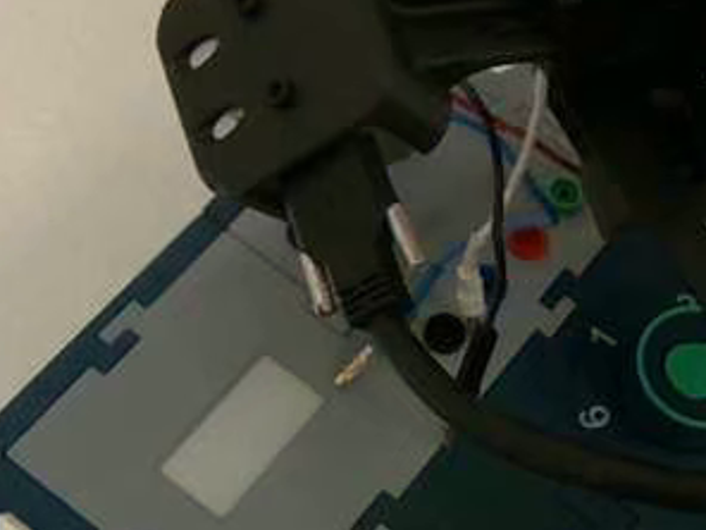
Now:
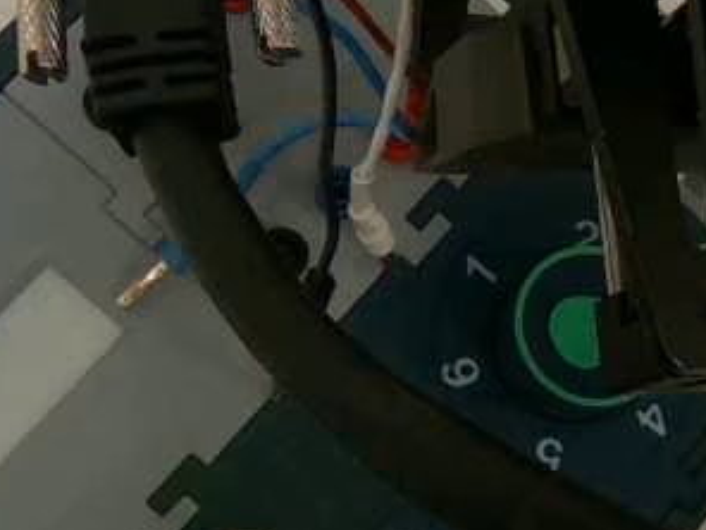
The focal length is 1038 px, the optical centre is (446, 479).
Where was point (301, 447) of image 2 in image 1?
[470, 482]
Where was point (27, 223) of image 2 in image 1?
[248, 323]
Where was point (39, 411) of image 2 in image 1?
[263, 463]
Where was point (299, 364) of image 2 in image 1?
moved
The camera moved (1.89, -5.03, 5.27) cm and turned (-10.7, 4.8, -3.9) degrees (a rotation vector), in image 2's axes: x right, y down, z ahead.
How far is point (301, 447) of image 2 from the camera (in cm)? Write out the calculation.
In image 1: (470, 482)
Lens distortion: small
Corrected for the turn = (470, 482) rotated by (10.7, -4.8, 3.9) degrees = (389, 285)
Shift in y = 285 - 447 = -162 px
Pixels from centre = 285 - 479 = -194 px
Depth = (focal length × move down - pixels from centre × move ahead) / shift = (1038 × (-5.03) - (-194) × 5.27) / (-162) = (-5221.14 - (-1022.38)) / (-162) = -4198.76 / (-162) = 25.9 cm
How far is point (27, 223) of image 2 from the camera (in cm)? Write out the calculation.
In image 1: (248, 323)
Lens distortion: small
Corrected for the turn = (248, 323) rotated by (10.7, -4.8, 3.9) degrees = (163, 94)
Shift in x = 163 - 27 = 136 px
Pixels from centre = 163 - 446 = -283 px
Depth = (focal length × move right - pixels from centre × move ahead) / shift = (1038 × 1.89 - (-283) × 5.27) / 136 = (1961.82 - (-1491.41)) / 136 = 3453.23 / 136 = 25.4 cm
